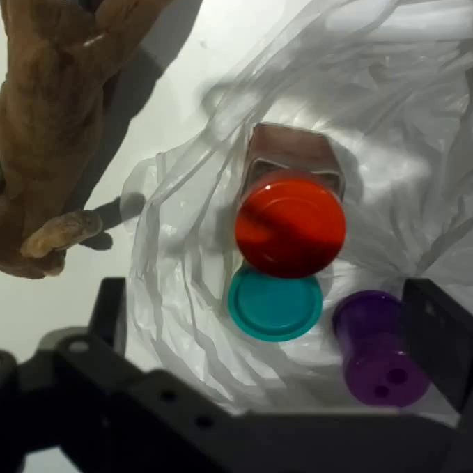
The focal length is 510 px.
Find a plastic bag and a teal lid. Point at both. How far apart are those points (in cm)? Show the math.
Plastic bag: at (443, 66), depth ≈ 26.2 cm
Teal lid: at (273, 303), depth ≈ 28.2 cm
Gap in the image plane ≈ 15.0 cm
Depth gap = 28.2 - 26.2 = 2.0 cm
Straight-line distance = √(gap in the image plane² + depth gap²) = √(15.0² + 2.0²) = 15.1 cm
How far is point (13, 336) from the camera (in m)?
0.397
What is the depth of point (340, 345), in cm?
30.8
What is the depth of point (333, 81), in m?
0.274
